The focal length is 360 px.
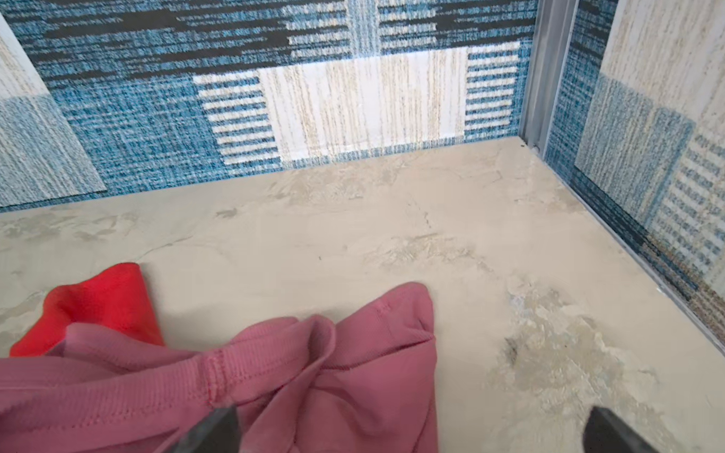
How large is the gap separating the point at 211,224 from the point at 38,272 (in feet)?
0.49

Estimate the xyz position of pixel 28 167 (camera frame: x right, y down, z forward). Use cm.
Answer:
(-37.8, -6.3, 47.1)

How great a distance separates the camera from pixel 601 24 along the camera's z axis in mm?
353

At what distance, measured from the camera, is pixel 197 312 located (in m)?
0.31

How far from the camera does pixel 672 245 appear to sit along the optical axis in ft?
1.00

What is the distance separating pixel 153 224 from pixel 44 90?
0.573ft

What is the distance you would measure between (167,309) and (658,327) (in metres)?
0.39

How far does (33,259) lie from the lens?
39.1 centimetres

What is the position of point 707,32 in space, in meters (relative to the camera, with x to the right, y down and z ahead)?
(0.269, -0.142, 0.245)

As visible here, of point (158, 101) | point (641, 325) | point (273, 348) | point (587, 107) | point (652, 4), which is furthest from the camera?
point (158, 101)

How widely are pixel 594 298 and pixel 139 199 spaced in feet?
1.59

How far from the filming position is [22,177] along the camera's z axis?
47.6cm

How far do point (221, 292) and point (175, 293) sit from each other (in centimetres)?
3.9

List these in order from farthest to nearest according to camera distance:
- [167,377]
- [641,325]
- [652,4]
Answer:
[652,4], [641,325], [167,377]

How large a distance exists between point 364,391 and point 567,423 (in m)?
0.13

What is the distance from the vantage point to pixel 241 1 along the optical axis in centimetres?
39.6

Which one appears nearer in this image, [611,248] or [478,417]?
[478,417]

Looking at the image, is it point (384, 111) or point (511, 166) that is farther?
point (384, 111)

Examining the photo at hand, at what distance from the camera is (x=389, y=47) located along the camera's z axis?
0.43 m

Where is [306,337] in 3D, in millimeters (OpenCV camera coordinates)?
(-31, 62, 220)

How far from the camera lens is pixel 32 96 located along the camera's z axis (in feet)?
1.41

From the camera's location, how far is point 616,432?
7.5cm

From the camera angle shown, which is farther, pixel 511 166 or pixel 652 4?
pixel 511 166
